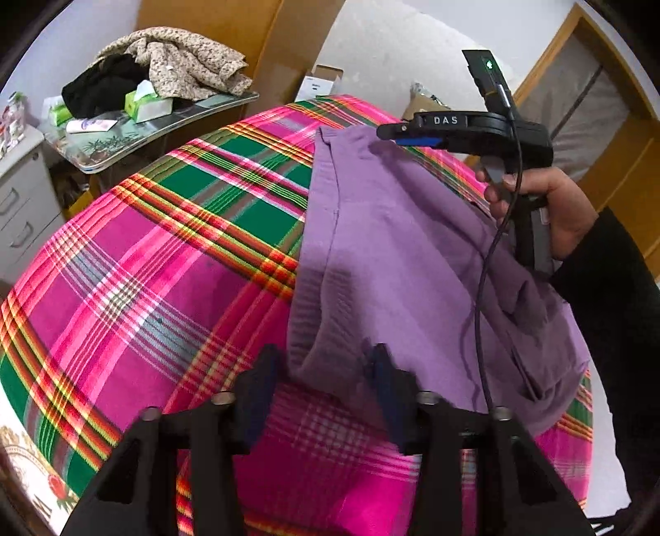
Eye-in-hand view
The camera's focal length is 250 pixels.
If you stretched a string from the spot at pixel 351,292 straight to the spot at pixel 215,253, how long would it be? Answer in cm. Best guess: 8.8 centimeters.
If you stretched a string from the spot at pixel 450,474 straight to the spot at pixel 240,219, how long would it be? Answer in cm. Best guess: 18.1 centimeters.
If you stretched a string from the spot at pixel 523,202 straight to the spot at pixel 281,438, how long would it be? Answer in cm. Best guess: 25.6 centimeters.
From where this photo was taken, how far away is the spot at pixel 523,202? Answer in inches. 6.8 inches, roughly.
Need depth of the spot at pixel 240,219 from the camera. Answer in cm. Maybe 16.9 centimeters.
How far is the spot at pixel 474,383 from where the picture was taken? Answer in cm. It's about 14.8 centimeters away.
